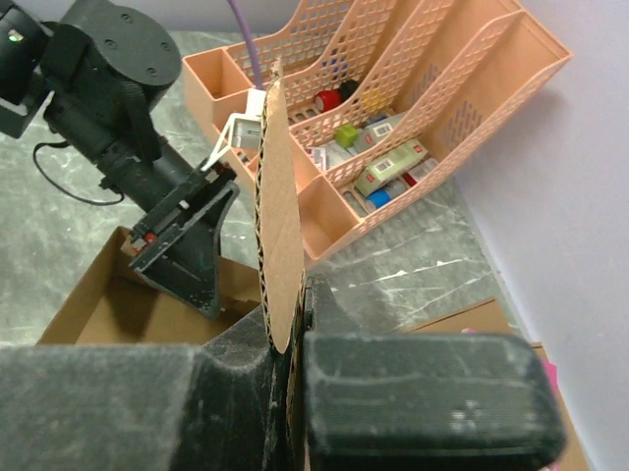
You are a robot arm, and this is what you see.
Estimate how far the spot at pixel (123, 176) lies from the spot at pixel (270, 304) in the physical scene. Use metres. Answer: 0.275 m
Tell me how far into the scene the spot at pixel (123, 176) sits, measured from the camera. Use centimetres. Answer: 30.6 cm
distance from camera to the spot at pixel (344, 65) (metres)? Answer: 0.630 m
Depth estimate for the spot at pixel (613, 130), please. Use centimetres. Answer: 45.4 cm
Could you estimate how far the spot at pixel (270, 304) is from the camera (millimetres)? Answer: 81 mm
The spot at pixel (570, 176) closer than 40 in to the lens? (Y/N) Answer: Y
